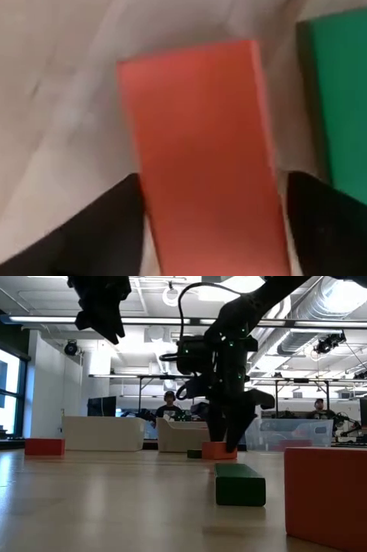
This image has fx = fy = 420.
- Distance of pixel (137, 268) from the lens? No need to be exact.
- around 0.09 meters
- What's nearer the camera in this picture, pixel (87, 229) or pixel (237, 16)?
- pixel (87, 229)
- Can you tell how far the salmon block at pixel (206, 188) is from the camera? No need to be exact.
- around 0.09 meters
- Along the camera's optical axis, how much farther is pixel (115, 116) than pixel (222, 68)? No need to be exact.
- around 0.03 meters
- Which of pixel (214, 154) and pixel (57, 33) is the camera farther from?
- pixel (57, 33)
